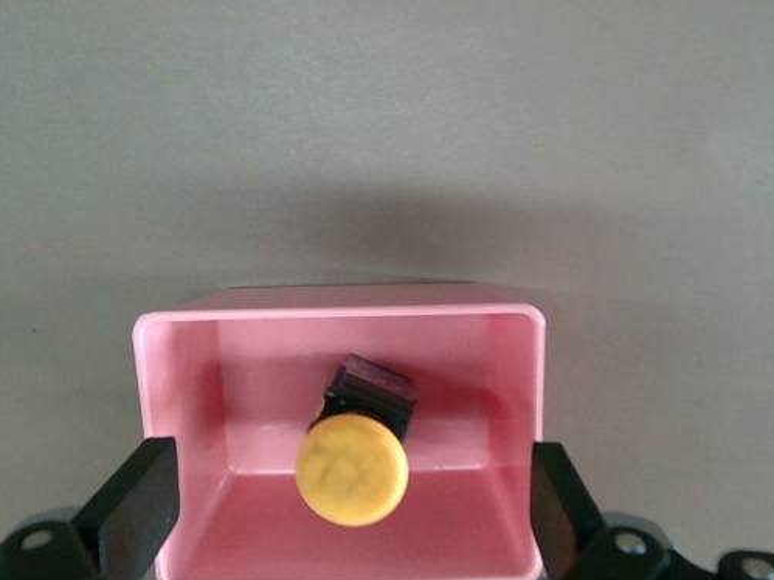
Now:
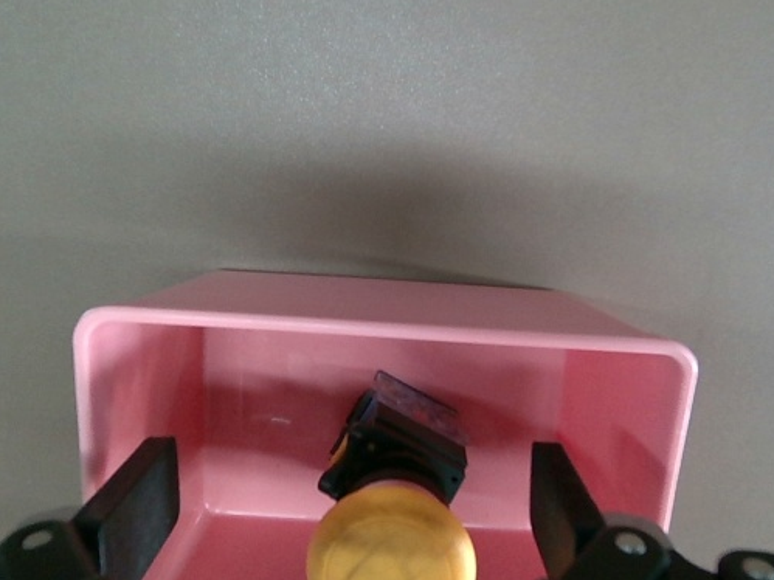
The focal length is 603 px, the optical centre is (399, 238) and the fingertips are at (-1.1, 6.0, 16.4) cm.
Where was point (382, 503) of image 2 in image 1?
[340, 425]
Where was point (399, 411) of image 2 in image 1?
[363, 378]
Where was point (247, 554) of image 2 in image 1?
[262, 499]
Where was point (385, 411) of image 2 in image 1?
[352, 378]
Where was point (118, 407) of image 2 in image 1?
[165, 388]
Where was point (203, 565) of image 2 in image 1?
[228, 513]
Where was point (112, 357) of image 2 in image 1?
[159, 348]
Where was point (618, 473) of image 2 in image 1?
[514, 410]
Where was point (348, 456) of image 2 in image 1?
[325, 410]
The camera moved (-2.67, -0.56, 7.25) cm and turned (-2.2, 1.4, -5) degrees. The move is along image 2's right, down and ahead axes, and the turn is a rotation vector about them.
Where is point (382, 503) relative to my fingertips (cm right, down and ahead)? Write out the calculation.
In image 1: (340, 425)
Lens distortion: small
With the camera's turn undone = (340, 425) rotated by (2.2, -1.4, 5) degrees = (311, 394)
Parallax in y = 394 - 503 = -109 px
Pixels from centre = 394 - 238 = 156 px
Depth = (focal length * move down - pixels from centre * move ahead) / parallax = (603 * (-0.56) - 156 * 7.25) / (-109) = (-337.68 - 1131) / (-109) = -1468.68 / (-109) = 13.5 cm
Right of the camera = (x - centre x) * depth / focal length = (382 - 399) * 13.5 / 603 = -0.4 cm
Down from the camera = (y - centre y) * depth / focal length = (503 - 238) * 13.5 / 603 = 5.9 cm
From the fingertips = (right, down, depth) - fingertips = (-0.4, 5.9, 13.5) - (-1.1, 6.0, 16.4) = (0.7, -0.1, -2.9) cm
Is that point where the fingertips would close? maybe
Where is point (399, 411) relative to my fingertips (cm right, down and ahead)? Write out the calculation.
In image 1: (363, 378)
Lens distortion: small
With the camera's turn undone = (363, 378) rotated by (2.2, -1.4, 5) degrees = (338, 350)
Parallax in x = 338 - 399 = -61 px
Pixels from centre = 338 - 399 = -61 px
Depth = (focal length * move right - pixels from centre * move ahead) / parallax = (603 * (-2.67) - (-61) * 7.25) / (-61) = (-1610.01 - (-442.25)) / (-61) = -1167.76 / (-61) = 19.1 cm
Right of the camera = (x - centre x) * depth / focal length = (399 - 399) * 19.1 / 603 = 0.0 cm
Down from the camera = (y - centre y) * depth / focal length = (411 - 238) * 19.1 / 603 = 5.5 cm
From the fingertips = (right, down, depth) - fingertips = (0.0, 5.5, 19.1) - (-1.1, 6.0, 16.4) = (1.1, -0.5, 2.7) cm
Is that point where the fingertips would close? no
